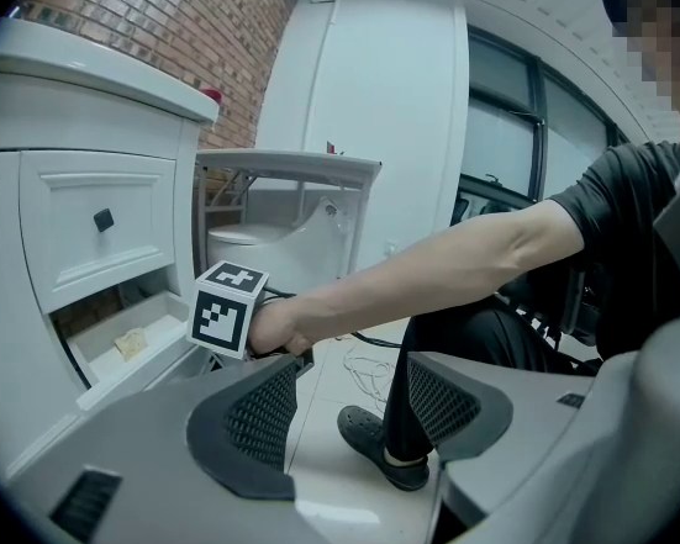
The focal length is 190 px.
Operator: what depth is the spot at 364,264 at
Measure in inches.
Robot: 47.5 inches
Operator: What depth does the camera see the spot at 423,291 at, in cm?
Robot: 17.8 centimeters
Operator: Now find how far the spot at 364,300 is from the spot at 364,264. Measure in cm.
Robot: 103.0 centimeters
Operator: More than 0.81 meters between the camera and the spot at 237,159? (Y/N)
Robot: N
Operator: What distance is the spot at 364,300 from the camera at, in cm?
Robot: 18.9 centimeters
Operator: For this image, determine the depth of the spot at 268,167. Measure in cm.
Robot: 62.3 centimeters
